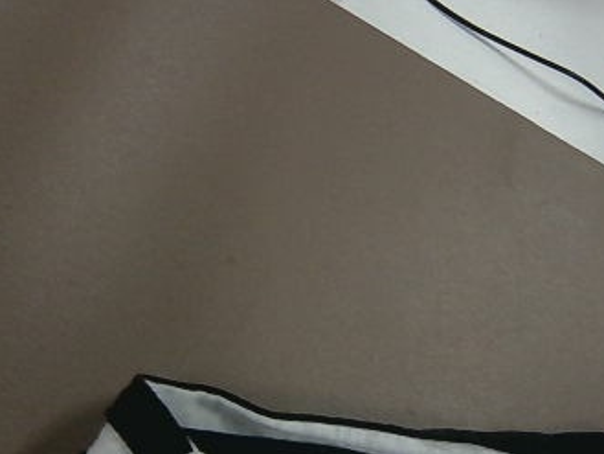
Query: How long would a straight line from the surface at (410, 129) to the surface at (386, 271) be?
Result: 58 mm
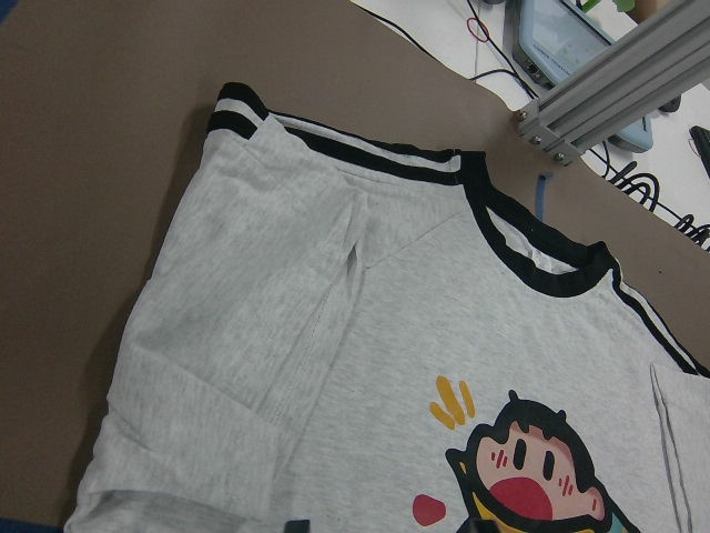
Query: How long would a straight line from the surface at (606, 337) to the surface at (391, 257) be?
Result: 224 mm
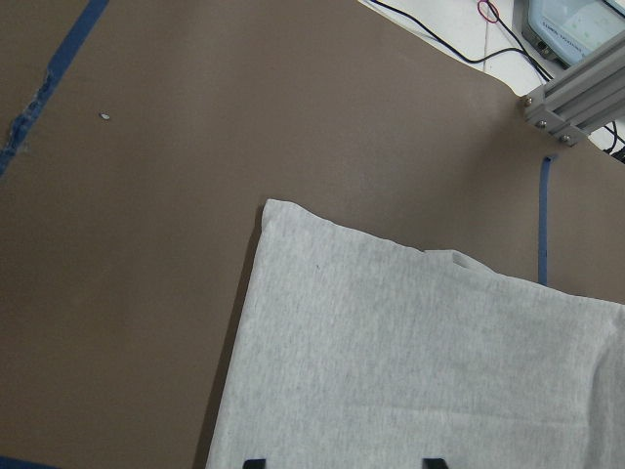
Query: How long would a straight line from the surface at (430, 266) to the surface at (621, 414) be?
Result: 217 mm
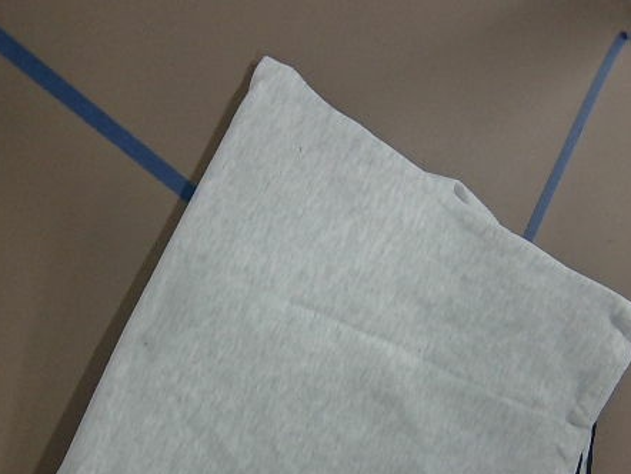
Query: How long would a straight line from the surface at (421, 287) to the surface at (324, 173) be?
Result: 97 mm
